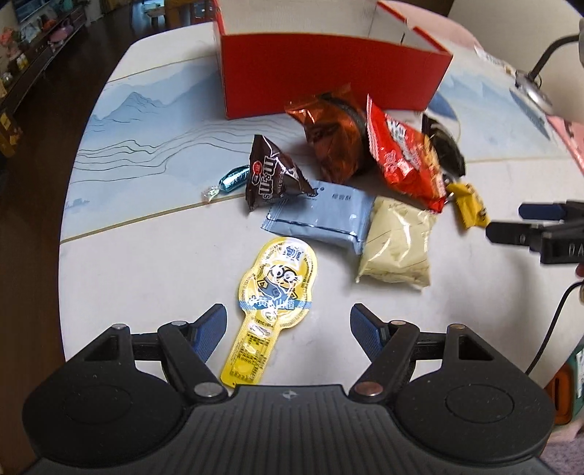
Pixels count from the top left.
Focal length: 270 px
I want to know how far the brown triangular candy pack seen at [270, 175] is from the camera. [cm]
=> 21.4 cm from the camera.
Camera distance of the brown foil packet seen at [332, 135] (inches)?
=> 8.8 in, roughly.
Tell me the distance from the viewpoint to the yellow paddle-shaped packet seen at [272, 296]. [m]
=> The camera is 0.197 m from the yellow paddle-shaped packet seen at [272, 296].
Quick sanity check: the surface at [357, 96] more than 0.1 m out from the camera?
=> yes
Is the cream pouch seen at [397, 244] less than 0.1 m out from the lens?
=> no
